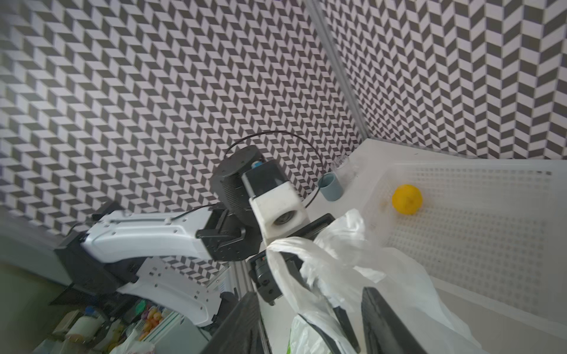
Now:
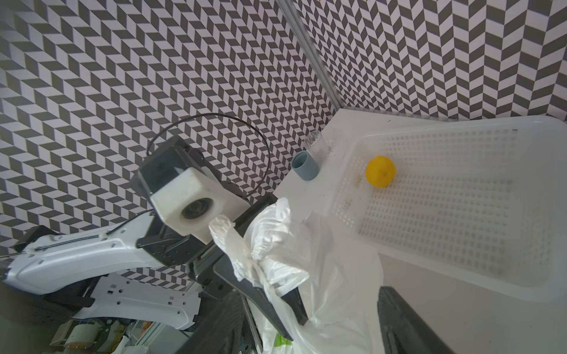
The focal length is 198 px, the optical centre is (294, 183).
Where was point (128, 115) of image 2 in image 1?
[183, 122]
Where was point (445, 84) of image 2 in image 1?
[475, 125]
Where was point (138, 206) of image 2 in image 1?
[175, 204]
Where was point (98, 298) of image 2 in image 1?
[141, 277]
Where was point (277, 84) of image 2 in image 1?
[312, 110]
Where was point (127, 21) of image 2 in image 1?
[199, 48]
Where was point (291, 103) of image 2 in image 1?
[322, 129]
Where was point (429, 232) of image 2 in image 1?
[457, 264]
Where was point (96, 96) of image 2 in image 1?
[162, 103]
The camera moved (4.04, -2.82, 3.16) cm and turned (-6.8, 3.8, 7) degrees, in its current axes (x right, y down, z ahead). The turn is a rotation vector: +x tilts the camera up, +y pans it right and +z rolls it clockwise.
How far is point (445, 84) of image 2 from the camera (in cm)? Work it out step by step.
In image 1: (475, 125)
Lens distortion: small, but non-square pixels can throw off triangulation
Estimated depth ≈ 45.5 cm
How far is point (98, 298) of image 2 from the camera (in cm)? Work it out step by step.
In image 1: (141, 277)
Lens distortion: small, but non-square pixels can throw off triangulation
Estimated depth ≈ 34.7 cm
